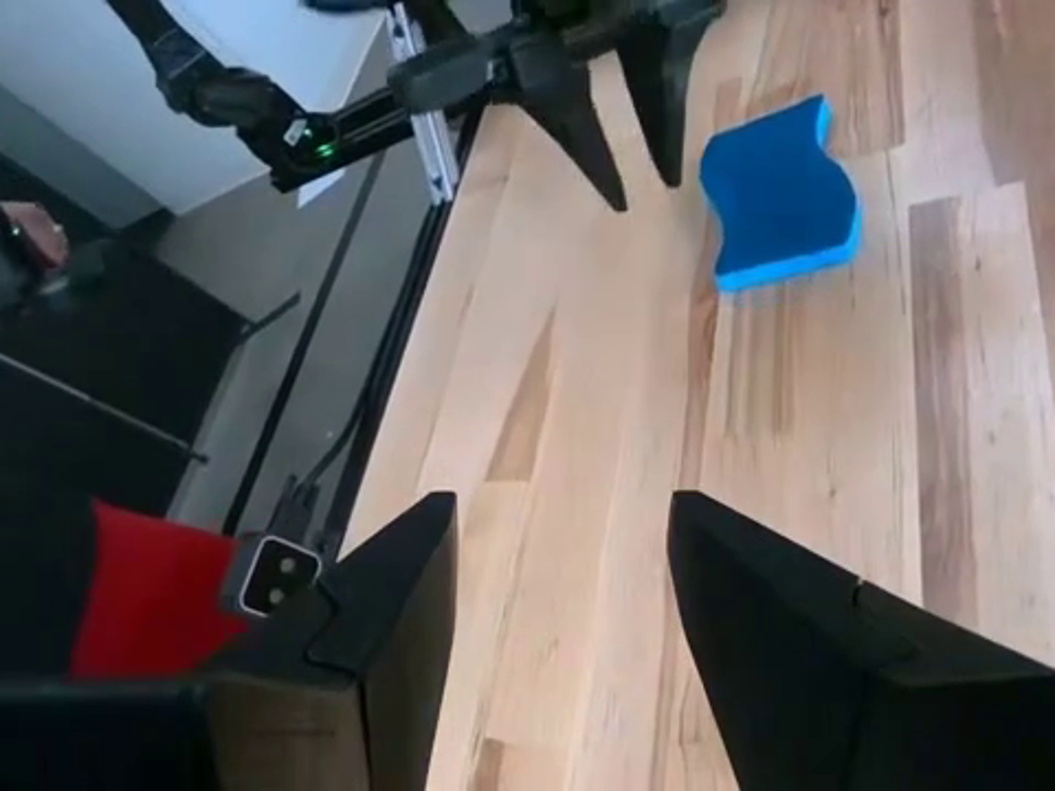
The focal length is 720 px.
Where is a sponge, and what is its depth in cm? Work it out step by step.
Position in the image: (781, 187)
Edges: (710, 213), (847, 174)
Span in the image = √((847 − 710)² + (213 − 174)²) = 142 px
Physical span ≈ 6.8 cm
Depth = focal length × physical span ÷ span in the image = 720 × 6.8 ÷ 142 = 34.5 cm
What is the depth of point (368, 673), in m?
0.059
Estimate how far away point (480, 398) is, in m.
0.439
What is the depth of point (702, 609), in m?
0.092
